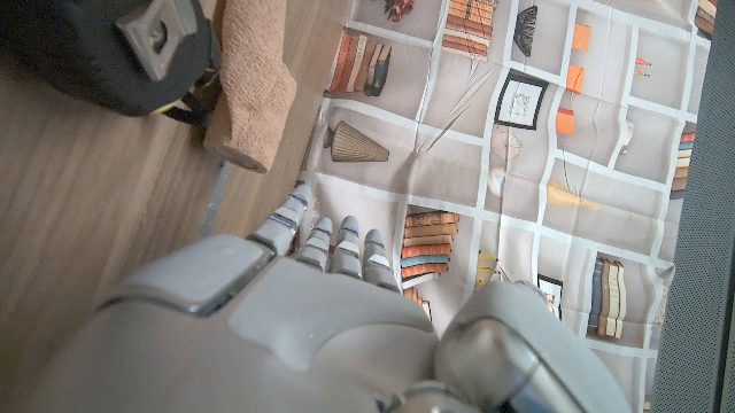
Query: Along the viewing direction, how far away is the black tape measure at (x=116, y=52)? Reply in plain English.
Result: About 8.7 cm from the camera.
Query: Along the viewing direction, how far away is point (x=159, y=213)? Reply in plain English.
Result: About 17.2 cm from the camera.
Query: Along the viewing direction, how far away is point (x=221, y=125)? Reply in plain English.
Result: About 17.8 cm from the camera.
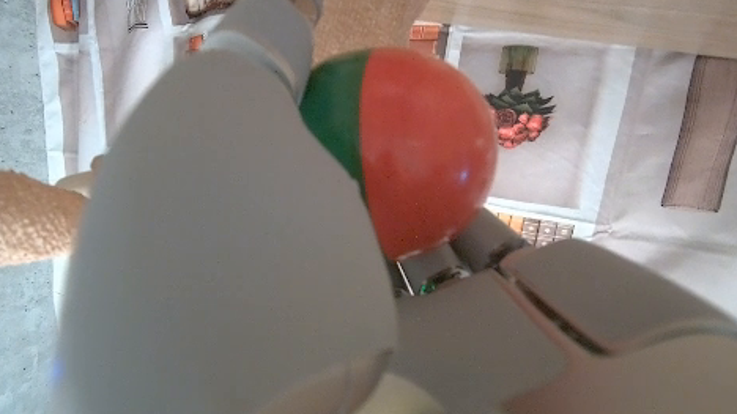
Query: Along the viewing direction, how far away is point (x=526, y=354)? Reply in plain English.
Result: About 5.4 cm from the camera.
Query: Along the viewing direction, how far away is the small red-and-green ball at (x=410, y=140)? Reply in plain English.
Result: About 9.0 cm from the camera.
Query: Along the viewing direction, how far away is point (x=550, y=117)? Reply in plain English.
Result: About 44.7 cm from the camera.
